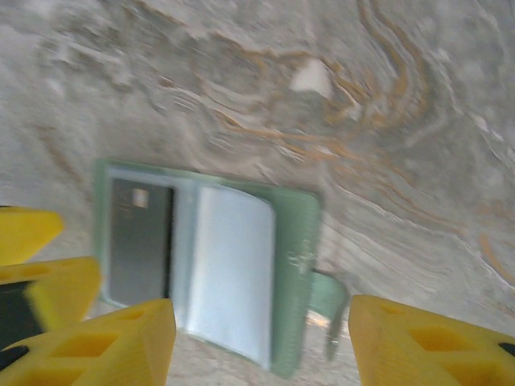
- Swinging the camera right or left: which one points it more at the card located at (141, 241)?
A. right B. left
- B
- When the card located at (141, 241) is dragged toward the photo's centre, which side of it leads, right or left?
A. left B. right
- B
